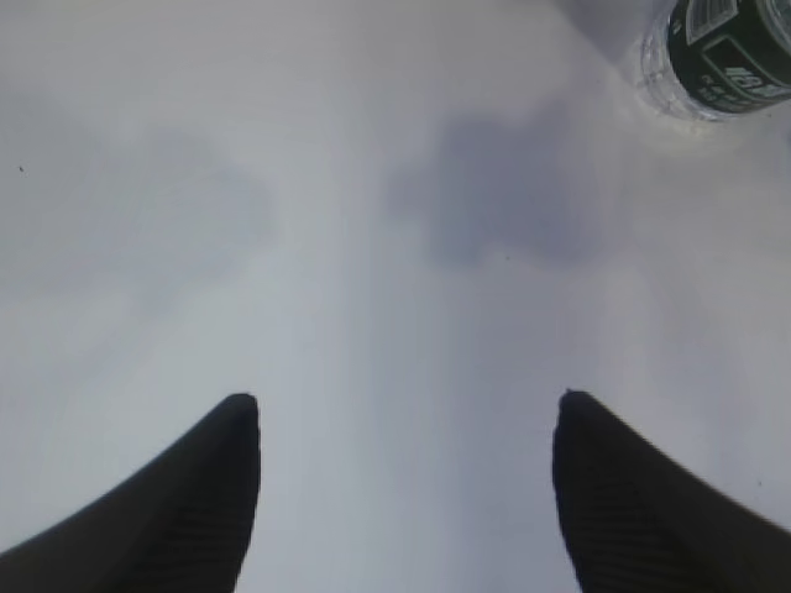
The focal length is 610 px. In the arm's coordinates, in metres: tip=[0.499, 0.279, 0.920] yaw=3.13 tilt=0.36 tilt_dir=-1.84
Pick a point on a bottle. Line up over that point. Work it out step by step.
Bottle: pixel (714, 56)
Going straight down, the gripper lands at: (371, 341)
Error right in the picture: about 0.122 m
Error up in the picture: about 0.110 m
Picture right, in the arm's axes = (cos(yaw), sin(yaw)) = (cos(3.13), sin(3.13)) = (-1.000, 0.012)
Picture up, in the arm's axes = (-sin(yaw), cos(yaw)) = (-0.012, -1.000)
Move = error right * picture right + error up * picture up = 0.122 * (-1.000, 0.012) + 0.110 * (-0.012, -1.000) = (-0.123, -0.109) m
New position = tip + move = (0.499, 0.279) + (-0.123, -0.109) = (0.376, 0.170) m
Distance to move = sqrt((-0.123)^2 + (-0.109)^2) = 0.164 m
Lined up before moving (within 0.02 m)? 0.164 >= 0.02, so no
